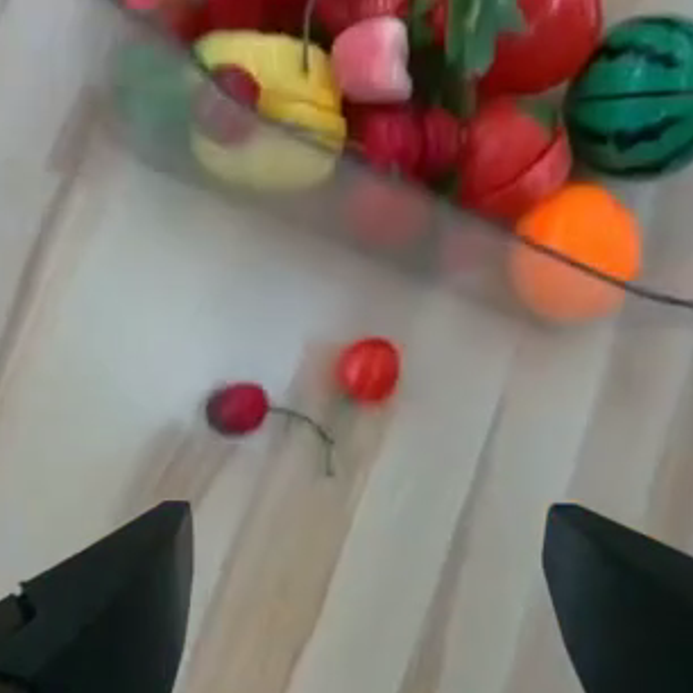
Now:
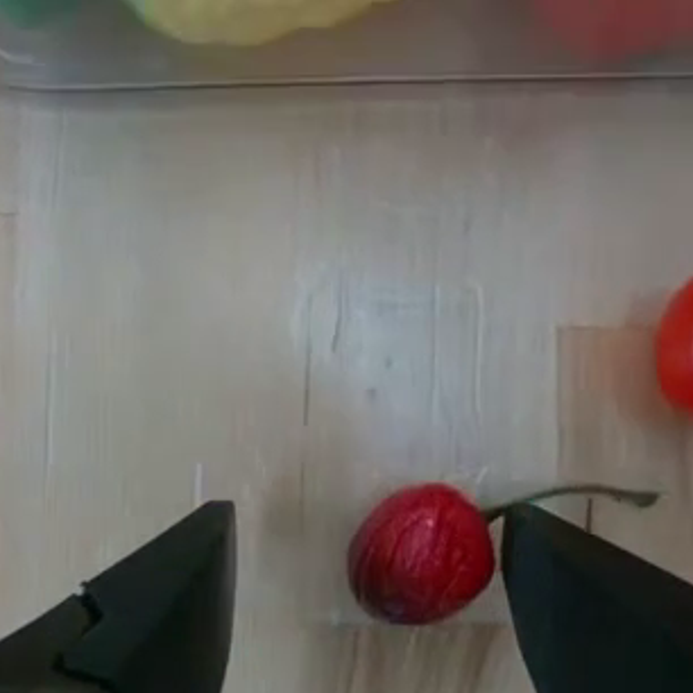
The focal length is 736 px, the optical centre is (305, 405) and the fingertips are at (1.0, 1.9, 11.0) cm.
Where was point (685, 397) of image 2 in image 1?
[340, 385]
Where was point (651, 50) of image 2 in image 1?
[380, 251]
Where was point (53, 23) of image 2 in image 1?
[156, 137]
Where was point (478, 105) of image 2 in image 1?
[312, 243]
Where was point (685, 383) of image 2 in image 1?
[342, 380]
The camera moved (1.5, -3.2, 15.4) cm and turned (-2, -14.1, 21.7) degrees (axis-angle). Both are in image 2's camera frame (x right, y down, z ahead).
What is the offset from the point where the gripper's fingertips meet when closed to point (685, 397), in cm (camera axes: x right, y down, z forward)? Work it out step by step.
In image 1: (340, 385)
Lens distortion: small
Corrected for the turn = (340, 385) rotated by (2, 14.1, -21.7) degrees = (508, 311)
Parallax in x = 508 - 685 = -177 px
Pixels from centre = 508 - 305 = 203 px
Depth = (focal length × move right - pixels from centre × move ahead) / parallax = (736 × 1.5 - 203 × 15.4) / (-177) = (1104 - 3126.2) / (-177) = -2022.2 / (-177) = 11.4 cm
Right of the camera = (x - centre x) × depth / focal length = (685 - 305) × 11.4 / 736 = 5.9 cm
Down from the camera = (y - centre y) × depth / focal length = (397 - 405) × 11.4 / 736 = -0.1 cm
From the fingertips = (right, down, depth) - fingertips = (5.9, -0.1, 11.4) - (1.0, 1.9, 11.0) = (4.9, -2.0, 0.4) cm
Between the fingers? maybe
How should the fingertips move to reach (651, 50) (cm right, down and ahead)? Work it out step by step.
In image 1: (380, 251)
Lens distortion: small
Corrected for the turn = (380, 251) rotated by (2, 14.1, -21.7) degrees = (496, 164)
Parallax in x = 496 - 651 = -155 px
Pixels from centre = 496 - 305 = 191 px
Depth = (focal length × move right - pixels from centre × move ahead) / parallax = (736 × 1.5 - 191 × 15.4) / (-155) = (1104 - 2941.4) / (-155) = -1837.4 / (-155) = 11.9 cm
Right of the camera = (x - centre x) × depth / focal length = (651 - 305) × 11.9 / 736 = 5.6 cm
Down from the camera = (y - centre y) × depth / focal length = (50 - 405) × 11.9 / 736 = -5.7 cm
From the fingertips = (right, down, depth) - fingertips = (5.6, -5.7, 11.9) - (1.0, 1.9, 11.0) = (4.6, -7.6, 0.9) cm
Between the fingers? no
